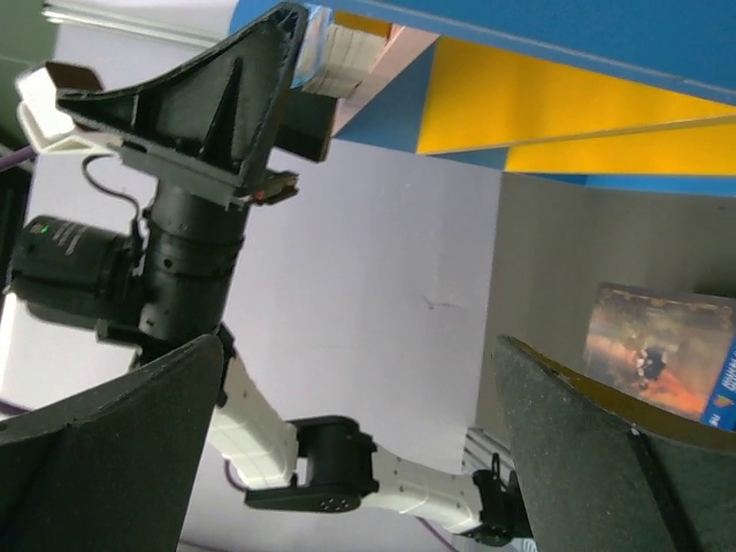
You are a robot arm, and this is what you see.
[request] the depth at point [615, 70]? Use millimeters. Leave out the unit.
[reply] 139
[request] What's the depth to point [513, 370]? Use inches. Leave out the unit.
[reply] 5
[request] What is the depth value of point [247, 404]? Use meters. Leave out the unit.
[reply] 0.40
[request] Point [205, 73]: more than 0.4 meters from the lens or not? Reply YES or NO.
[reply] NO
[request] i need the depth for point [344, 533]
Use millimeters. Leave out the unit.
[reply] 925
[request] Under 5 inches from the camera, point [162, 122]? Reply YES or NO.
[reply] NO
